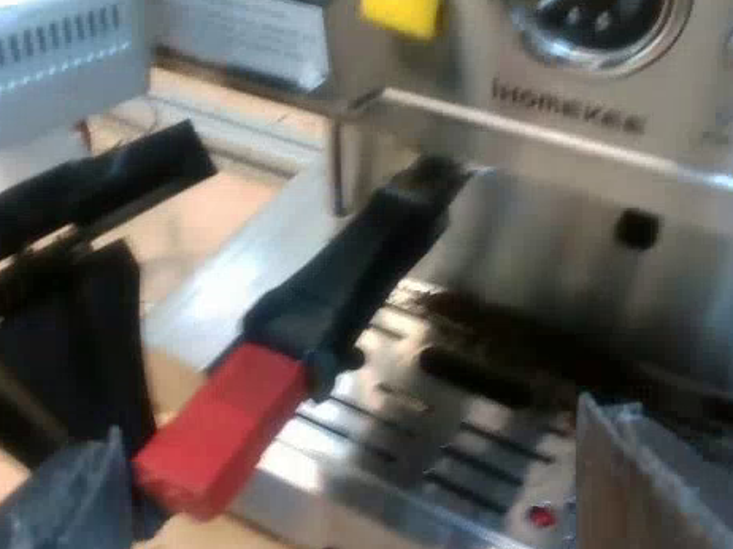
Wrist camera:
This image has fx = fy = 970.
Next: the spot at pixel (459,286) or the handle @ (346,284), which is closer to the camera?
the handle @ (346,284)
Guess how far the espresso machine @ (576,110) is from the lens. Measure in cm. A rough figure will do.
24 cm
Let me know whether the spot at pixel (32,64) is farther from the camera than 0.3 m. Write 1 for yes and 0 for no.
0
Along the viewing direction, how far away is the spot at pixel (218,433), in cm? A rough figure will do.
25 cm
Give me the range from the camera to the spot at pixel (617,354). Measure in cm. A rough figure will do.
44 cm
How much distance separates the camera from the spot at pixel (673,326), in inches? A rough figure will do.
16 in
